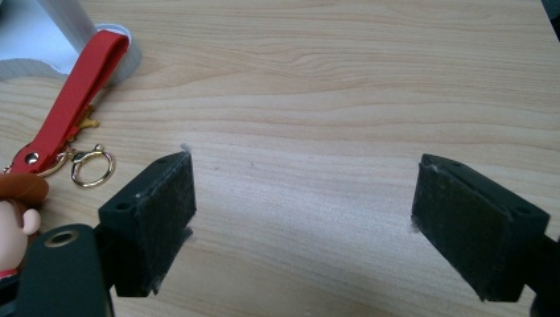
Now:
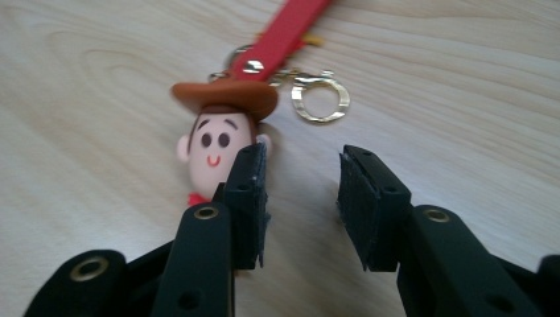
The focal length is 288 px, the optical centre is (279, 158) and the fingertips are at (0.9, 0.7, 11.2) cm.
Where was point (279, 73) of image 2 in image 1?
[60, 156]
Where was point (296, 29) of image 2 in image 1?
[69, 118]
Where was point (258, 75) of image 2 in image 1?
[37, 163]
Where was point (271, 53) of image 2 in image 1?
[48, 143]
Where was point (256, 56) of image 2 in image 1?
[35, 148]
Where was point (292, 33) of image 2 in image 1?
[66, 122]
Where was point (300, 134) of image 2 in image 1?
[77, 199]
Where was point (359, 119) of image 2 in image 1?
[124, 175]
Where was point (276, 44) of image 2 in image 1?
[52, 134]
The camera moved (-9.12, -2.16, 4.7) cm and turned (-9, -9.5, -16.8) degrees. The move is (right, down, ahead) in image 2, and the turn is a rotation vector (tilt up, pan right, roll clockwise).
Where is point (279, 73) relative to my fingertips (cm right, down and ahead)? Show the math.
Match in image 1: (60, 156)
Lens distortion: small
Corrected for the turn = (60, 156) rotated by (9, 9.5, 16.8) degrees = (137, 61)
Disparity in x = 137 - 279 = -142 px
Pixels from centre = 137 - 279 = -142 px
Depth = (focal length * move right - pixels from centre * move ahead) / disparity = (288 * (-9.12) - (-142) * 4.7) / (-142) = (-2626.56 - (-667.4)) / (-142) = -1959.16 / (-142) = 13.8 cm
Right of the camera = (x - centre x) * depth / focal length = (279 - 279) * 13.8 / 288 = 0.0 cm
Down from the camera = (y - centre y) * depth / focal length = (73 - 158) * 13.8 / 288 = -4.1 cm
From the fingertips = (right, down, depth) - fingertips = (0.0, -4.1, 13.8) - (0.9, 0.7, 11.2) = (-0.9, -4.8, 2.6) cm
Is that point where the fingertips would close? no
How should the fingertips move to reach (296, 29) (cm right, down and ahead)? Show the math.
Match in image 1: (69, 118)
Lens distortion: small
Corrected for the turn = (69, 118) rotated by (9, 9.5, 16.8) degrees = (151, 27)
Disparity in x = 151 - 296 = -145 px
Pixels from centre = 151 - 279 = -128 px
Depth = (focal length * move right - pixels from centre * move ahead) / disparity = (288 * (-9.12) - (-128) * 4.7) / (-145) = (-2626.56 - (-601.6)) / (-145) = -2024.96 / (-145) = 14.0 cm
Right of the camera = (x - centre x) * depth / focal length = (296 - 279) * 14.0 / 288 = 0.8 cm
Down from the camera = (y - centre y) * depth / focal length = (29 - 158) * 14.0 / 288 = -6.3 cm
From the fingertips = (right, down, depth) - fingertips = (0.8, -6.3, 14.0) - (0.9, 0.7, 11.2) = (-0.1, -7.0, 2.8) cm
Is that point where the fingertips would close? no
